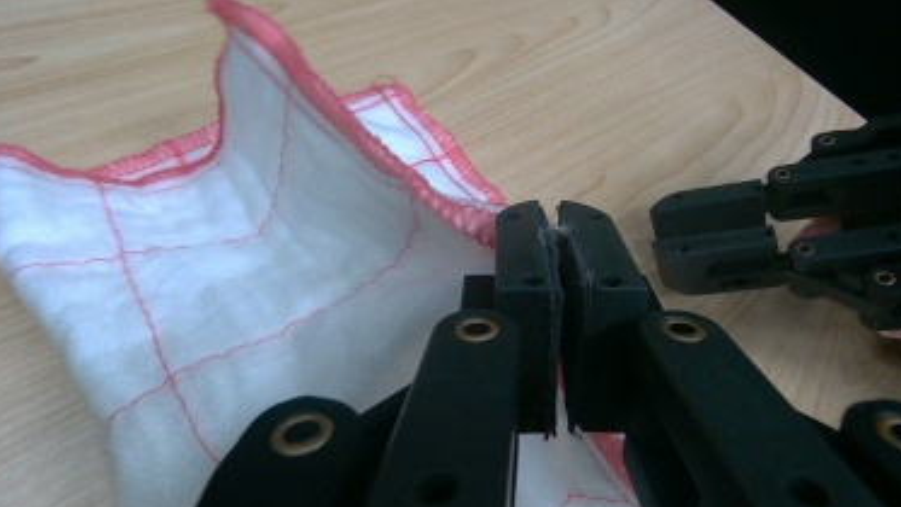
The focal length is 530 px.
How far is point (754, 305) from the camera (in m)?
0.221
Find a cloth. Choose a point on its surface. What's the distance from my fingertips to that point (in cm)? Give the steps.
Where the fingertips would meet: at (544, 264), depth ≈ 11.4 cm
Cloth: at (235, 266), depth ≈ 16.4 cm
Forward = object depth − fingertip depth = 16.4 − 11.4 = 5.0 cm
Right of the fingertips ≈ -9.3 cm
Down from the fingertips ≈ 0.4 cm
Distance = √(forward² + right² + down²) = √(5.0² + (-9.3)² + 0.4²) = 10.6 cm
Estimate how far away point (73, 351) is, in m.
0.137
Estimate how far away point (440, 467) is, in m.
0.050
